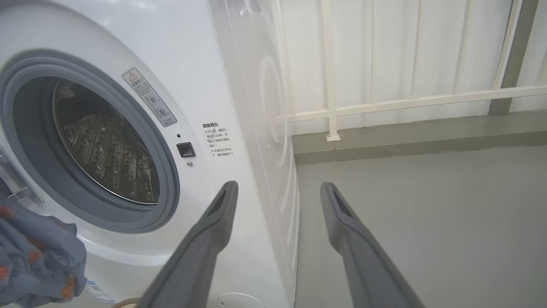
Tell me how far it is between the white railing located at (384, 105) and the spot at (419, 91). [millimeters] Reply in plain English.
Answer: The vector from the white railing located at (384, 105) to the spot at (419, 91) has a length of 175 mm.
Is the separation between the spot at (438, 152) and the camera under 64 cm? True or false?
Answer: false
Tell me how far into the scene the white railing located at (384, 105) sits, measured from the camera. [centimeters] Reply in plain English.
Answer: The distance from the camera to the white railing located at (384, 105) is 107.6 cm.
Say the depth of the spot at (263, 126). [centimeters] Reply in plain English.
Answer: The distance between the lens and the spot at (263, 126) is 34.9 cm.
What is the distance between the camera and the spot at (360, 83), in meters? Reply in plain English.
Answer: The estimated depth of the spot at (360, 83) from the camera is 1.095 m.
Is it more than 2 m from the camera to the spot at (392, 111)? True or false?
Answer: false
